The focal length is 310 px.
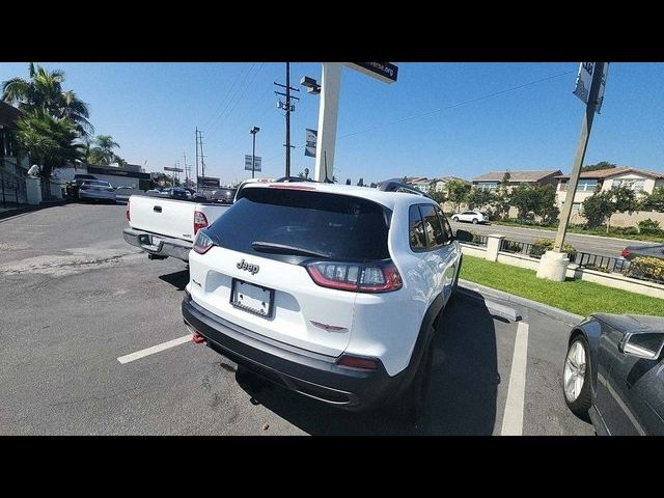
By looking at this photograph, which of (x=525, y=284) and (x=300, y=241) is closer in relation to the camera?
(x=300, y=241)

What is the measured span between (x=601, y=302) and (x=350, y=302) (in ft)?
21.9

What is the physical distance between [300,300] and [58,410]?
2078mm

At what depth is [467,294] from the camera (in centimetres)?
598

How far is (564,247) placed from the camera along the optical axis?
934 cm

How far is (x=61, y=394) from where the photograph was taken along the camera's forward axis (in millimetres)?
2451

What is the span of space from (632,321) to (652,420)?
1.35m

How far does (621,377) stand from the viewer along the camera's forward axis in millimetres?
2096

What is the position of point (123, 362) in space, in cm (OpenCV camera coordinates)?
(-201, 110, 296)

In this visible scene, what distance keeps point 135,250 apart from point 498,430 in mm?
8110

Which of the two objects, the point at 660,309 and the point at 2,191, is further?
the point at 2,191

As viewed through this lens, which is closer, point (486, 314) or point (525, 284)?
point (486, 314)

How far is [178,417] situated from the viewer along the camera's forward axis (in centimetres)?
232

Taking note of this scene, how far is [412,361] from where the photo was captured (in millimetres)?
2072

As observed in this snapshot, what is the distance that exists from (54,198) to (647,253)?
27703 millimetres

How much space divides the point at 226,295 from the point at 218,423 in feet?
3.18

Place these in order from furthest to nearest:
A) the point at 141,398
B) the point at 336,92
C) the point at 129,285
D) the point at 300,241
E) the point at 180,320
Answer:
the point at 336,92 → the point at 129,285 → the point at 180,320 → the point at 141,398 → the point at 300,241

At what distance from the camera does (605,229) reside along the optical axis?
33531 millimetres

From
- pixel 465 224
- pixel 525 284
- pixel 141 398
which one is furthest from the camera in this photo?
pixel 465 224

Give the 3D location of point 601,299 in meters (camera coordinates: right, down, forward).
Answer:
(5.45, 1.02, 6.21)

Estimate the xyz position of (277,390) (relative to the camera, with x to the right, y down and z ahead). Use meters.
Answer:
(-0.49, 1.27, 2.75)

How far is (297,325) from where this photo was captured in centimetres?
195

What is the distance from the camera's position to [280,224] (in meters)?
2.29
